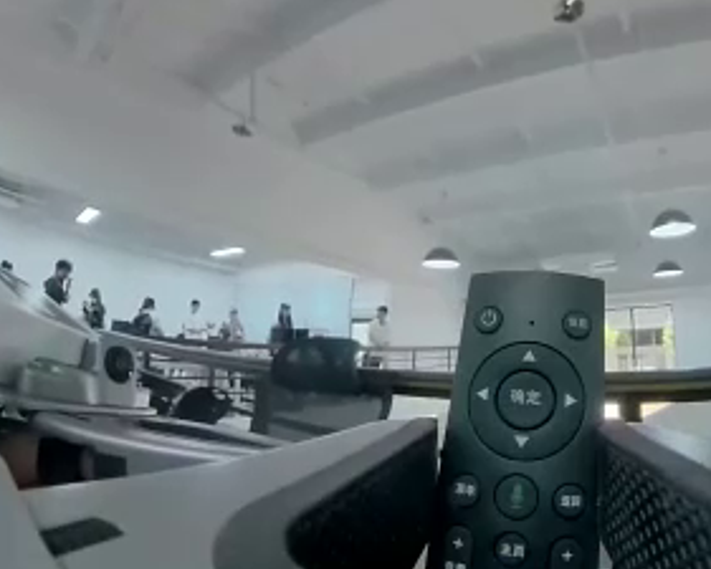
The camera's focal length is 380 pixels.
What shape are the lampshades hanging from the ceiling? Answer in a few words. Dome-shaped
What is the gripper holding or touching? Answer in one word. Remote
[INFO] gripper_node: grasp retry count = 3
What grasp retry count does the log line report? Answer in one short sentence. The log line reports a grasp retry count of 3.
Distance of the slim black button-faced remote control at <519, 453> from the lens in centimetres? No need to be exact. I'd estimate 9 cm.
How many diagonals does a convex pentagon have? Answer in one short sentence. A convex pentagon has five diagonals.
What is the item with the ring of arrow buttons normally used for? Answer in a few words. Controlling a device from afar
